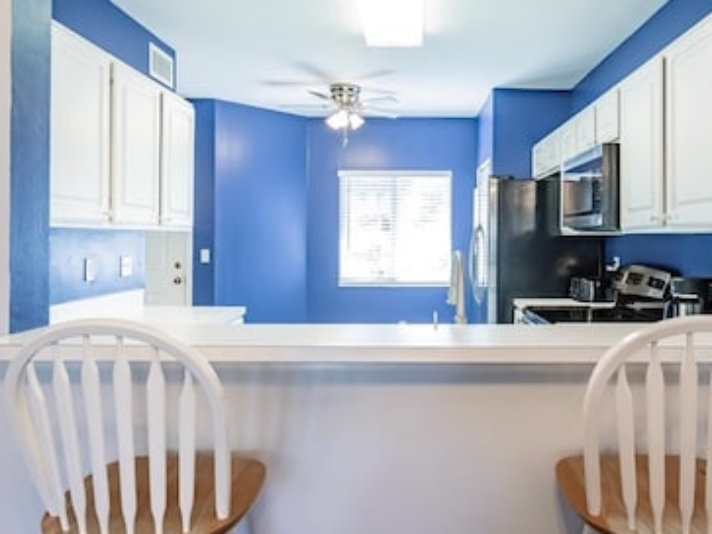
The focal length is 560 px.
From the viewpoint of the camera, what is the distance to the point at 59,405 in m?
1.16

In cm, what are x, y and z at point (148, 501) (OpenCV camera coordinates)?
(-44, 50, 127)

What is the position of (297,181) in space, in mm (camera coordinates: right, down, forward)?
(-548, -837, 5512)

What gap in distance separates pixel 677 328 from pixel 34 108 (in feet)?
5.50

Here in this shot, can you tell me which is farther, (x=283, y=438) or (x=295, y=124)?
(x=295, y=124)

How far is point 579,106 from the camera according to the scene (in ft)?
13.1

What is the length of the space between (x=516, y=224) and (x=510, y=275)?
13.8 inches

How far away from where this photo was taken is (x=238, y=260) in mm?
5089

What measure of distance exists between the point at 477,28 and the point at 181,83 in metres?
2.42

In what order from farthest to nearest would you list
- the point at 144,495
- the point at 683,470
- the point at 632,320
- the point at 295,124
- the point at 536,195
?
the point at 295,124 → the point at 536,195 → the point at 632,320 → the point at 144,495 → the point at 683,470

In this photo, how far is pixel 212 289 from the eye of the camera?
4.89 m

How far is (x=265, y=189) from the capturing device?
17.4 feet

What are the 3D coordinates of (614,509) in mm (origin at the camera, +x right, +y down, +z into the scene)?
(537, 499, 1125)

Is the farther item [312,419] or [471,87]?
[471,87]

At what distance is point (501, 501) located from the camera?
1421 mm

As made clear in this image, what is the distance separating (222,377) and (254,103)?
401 cm

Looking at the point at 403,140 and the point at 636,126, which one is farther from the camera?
the point at 403,140

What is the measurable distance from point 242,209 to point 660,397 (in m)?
4.48

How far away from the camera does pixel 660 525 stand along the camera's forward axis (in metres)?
1.03

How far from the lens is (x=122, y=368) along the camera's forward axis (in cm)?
112

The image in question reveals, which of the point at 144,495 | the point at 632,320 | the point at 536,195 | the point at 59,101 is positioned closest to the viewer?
the point at 144,495

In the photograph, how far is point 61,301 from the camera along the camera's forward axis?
252cm

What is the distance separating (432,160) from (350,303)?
65.0 inches
